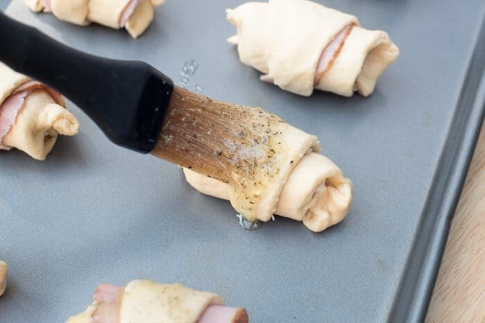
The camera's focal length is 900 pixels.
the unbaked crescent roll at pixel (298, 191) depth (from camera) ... 0.414 m
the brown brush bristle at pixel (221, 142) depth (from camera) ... 0.409 m
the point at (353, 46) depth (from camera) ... 0.455 m
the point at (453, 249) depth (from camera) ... 0.437 m
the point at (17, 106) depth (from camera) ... 0.437 m
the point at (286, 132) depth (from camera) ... 0.422 m
